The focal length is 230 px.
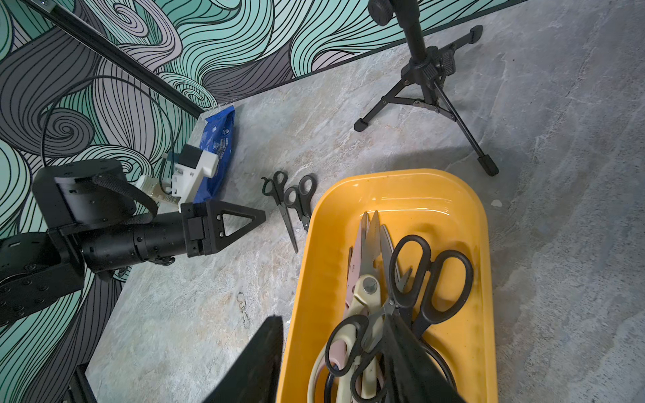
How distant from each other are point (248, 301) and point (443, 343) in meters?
0.27

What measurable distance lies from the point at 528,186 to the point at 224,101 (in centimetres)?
75.1

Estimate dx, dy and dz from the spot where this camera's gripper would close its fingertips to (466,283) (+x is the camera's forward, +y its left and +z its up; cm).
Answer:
(9.9, -11.8, -1.7)

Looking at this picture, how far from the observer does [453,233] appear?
0.23 m

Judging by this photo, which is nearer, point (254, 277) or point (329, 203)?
point (329, 203)

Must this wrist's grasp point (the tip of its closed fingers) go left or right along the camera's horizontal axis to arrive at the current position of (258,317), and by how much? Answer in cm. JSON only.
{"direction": "left", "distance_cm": 10.1}

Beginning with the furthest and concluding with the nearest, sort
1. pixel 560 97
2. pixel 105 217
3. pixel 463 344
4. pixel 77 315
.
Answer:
1. pixel 77 315
2. pixel 105 217
3. pixel 560 97
4. pixel 463 344

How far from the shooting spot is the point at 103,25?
1.861ft

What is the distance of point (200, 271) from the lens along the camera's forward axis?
1.445 feet

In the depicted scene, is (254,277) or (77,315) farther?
(77,315)

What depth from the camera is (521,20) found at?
0.877ft

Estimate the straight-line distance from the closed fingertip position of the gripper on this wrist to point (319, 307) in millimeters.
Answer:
157

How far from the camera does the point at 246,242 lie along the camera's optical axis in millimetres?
397

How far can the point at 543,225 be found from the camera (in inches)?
7.65

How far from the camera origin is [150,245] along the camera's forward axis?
0.29 meters

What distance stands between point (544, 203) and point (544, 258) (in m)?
0.05

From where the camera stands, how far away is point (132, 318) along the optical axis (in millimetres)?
520

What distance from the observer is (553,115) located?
8.63 inches

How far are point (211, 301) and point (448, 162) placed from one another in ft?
1.38

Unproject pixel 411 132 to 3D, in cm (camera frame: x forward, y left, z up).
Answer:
(29.6, -10.9, 8.1)

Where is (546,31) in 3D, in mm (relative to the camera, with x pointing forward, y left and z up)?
(249, -241, 172)

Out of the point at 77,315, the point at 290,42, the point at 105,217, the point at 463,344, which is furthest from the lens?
the point at 77,315

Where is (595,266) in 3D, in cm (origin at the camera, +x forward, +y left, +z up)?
(17.1, -20.3, -4.8)

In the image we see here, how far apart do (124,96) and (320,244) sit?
2.478 ft

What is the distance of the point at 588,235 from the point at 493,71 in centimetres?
18.8

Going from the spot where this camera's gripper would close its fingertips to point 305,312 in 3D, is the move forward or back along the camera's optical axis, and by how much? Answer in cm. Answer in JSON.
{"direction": "forward", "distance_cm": 13.1}

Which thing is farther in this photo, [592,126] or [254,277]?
[254,277]
